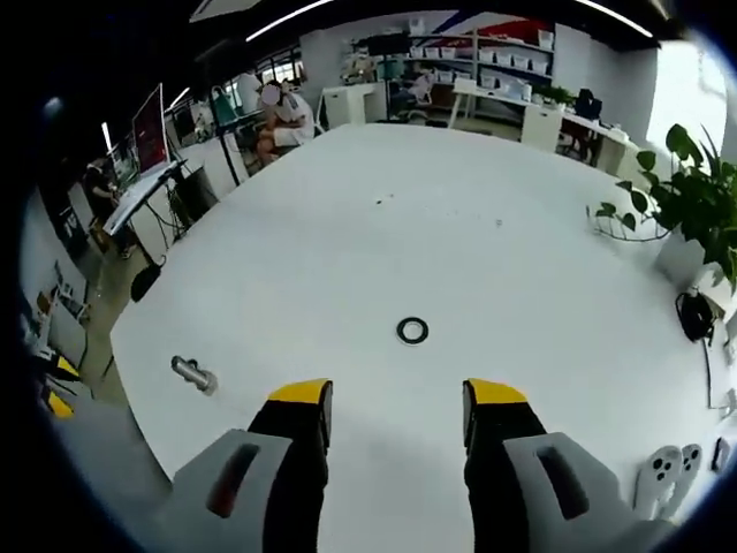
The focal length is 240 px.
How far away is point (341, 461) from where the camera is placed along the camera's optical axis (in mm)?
181

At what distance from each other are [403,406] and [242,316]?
25.0 centimetres

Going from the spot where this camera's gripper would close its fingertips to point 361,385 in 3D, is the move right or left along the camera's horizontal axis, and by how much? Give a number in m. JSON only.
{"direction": "left", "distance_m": 0.037}

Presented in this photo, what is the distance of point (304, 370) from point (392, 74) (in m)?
4.59

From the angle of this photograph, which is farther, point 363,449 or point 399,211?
point 399,211

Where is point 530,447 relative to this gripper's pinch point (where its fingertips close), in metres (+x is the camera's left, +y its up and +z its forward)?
(-0.029, 0.007, -0.081)

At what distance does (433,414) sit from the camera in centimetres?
20.8

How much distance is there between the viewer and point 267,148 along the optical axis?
192.3cm

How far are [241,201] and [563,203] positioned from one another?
81.2cm

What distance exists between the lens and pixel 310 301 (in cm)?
31.2

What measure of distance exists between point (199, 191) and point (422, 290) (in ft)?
8.16

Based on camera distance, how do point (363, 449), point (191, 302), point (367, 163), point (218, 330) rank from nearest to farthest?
point (363, 449) → point (218, 330) → point (191, 302) → point (367, 163)

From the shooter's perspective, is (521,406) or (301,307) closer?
(521,406)

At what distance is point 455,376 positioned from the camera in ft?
0.76

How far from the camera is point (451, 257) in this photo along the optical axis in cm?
34.6

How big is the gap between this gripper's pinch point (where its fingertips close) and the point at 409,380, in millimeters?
120

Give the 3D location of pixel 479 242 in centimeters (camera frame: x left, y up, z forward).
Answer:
(-14.8, 5.3, 36.3)

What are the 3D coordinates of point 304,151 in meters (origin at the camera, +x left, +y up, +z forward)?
(0.289, 0.442, 0.747)

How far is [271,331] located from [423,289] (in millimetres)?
206

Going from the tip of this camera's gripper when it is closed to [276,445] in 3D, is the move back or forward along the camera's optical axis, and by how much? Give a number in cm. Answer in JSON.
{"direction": "back", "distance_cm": 7.4}

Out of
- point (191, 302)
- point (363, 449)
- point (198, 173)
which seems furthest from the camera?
point (198, 173)

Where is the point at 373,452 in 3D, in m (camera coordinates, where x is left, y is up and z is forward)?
(0.012, -0.168, 0.187)

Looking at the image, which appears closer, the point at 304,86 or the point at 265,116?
the point at 265,116

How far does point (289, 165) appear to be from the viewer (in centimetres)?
66.8

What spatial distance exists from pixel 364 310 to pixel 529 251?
273 mm

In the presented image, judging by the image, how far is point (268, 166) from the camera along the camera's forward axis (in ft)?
2.28

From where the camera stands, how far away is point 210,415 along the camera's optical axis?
7.99 inches
